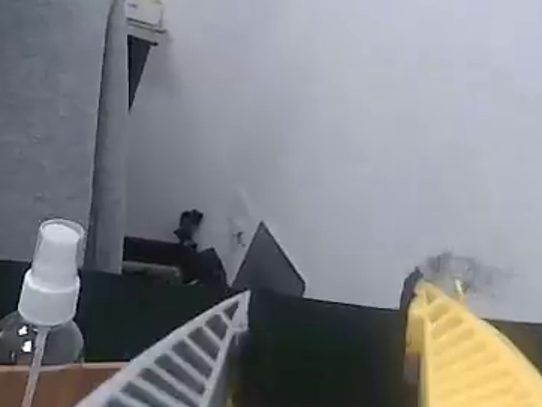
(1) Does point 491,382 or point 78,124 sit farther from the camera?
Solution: Point 78,124.
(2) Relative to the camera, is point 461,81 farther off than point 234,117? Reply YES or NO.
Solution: NO.
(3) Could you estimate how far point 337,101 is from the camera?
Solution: 1.382m.
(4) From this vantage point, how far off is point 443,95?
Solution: 1.116m.
